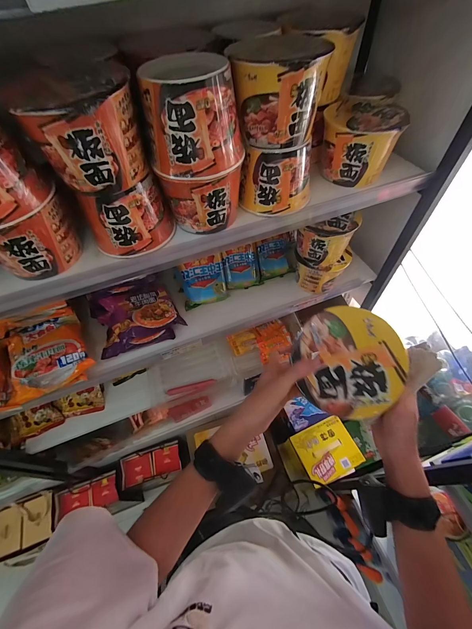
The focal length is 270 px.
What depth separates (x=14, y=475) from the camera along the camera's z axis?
0.961 m

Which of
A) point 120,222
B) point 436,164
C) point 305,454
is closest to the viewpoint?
point 120,222

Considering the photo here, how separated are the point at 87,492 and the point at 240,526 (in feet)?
3.503

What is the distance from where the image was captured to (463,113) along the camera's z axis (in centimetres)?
48.9

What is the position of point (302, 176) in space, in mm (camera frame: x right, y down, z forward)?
(120, -247, 483)

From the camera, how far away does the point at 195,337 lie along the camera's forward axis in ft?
2.259

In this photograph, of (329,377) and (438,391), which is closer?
(329,377)

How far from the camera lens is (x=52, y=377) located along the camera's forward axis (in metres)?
0.593

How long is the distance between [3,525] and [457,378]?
1936 mm

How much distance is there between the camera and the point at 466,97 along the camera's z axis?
0.481m

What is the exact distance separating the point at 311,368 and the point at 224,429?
0.148m

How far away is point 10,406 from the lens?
1.944 feet

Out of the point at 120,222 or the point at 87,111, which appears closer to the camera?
the point at 87,111

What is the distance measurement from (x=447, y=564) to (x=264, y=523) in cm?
26.1

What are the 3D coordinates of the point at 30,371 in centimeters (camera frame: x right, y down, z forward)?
(-44.7, 12.3, 58.8)

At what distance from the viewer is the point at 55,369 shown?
595 millimetres

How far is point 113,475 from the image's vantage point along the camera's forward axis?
1.221 metres

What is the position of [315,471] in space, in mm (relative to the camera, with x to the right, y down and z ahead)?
(269, 531, 913)

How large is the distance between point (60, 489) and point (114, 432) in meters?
0.398

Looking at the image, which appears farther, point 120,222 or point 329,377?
point 120,222

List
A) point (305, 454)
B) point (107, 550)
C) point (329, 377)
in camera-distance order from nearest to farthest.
1. point (107, 550)
2. point (329, 377)
3. point (305, 454)

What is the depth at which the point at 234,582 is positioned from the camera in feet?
1.013

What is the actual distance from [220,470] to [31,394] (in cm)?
46.9
